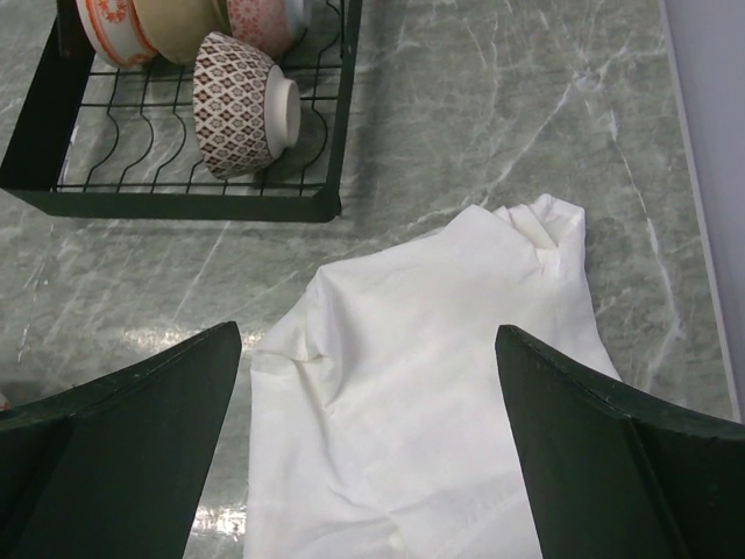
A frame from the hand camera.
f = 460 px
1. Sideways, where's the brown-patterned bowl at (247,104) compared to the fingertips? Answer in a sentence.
Measured sideways from the fingers, the position of the brown-patterned bowl at (247,104) is 0.097m left.
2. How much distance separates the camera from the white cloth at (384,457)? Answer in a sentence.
The range from the camera to the white cloth at (384,457) is 0.345m.
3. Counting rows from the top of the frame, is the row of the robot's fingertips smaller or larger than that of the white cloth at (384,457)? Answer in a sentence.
The row number is smaller for the robot's fingertips.
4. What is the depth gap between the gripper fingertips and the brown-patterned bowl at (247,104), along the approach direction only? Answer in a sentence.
Along the gripper's pointing direction, the brown-patterned bowl at (247,104) lies ahead of the fingertips by 0.234m.
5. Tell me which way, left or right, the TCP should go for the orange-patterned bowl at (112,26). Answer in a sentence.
To reach the orange-patterned bowl at (112,26), the hand has to go left.
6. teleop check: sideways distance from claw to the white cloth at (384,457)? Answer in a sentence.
To line the gripper up with the white cloth at (384,457), it needs to move 0.007m right.
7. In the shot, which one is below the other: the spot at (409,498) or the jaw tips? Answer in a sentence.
In the shot, the spot at (409,498) is below the jaw tips.
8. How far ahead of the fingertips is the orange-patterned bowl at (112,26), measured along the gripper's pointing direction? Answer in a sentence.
The forward distance from the fingertips along the gripper's axis to the orange-patterned bowl at (112,26) is 0.347m.
